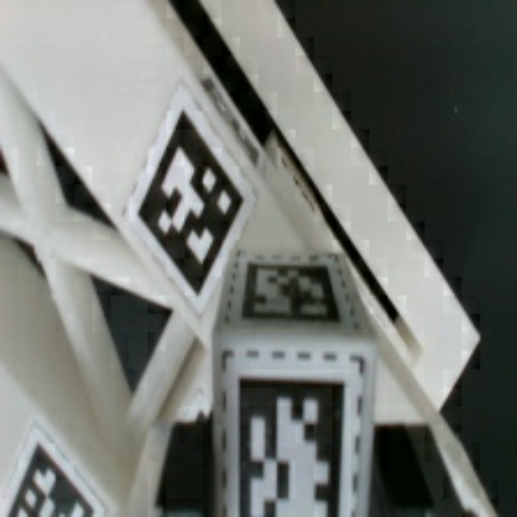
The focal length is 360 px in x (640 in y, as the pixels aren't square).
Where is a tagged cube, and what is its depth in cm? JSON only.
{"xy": [294, 351], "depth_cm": 6.4}
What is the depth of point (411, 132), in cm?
18.4
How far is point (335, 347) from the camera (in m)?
0.064
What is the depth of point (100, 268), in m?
0.109
